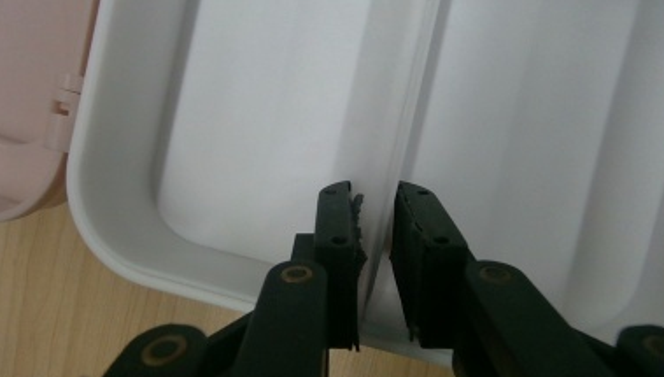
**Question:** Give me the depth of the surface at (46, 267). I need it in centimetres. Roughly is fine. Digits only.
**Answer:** 23

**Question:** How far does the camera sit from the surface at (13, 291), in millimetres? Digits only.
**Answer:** 237

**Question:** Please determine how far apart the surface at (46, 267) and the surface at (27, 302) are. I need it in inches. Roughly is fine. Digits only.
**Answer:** 1

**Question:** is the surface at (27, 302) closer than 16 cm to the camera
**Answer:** No

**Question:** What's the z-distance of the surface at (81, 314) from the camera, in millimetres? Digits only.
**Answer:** 233

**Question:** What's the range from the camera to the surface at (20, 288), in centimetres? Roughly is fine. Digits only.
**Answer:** 24

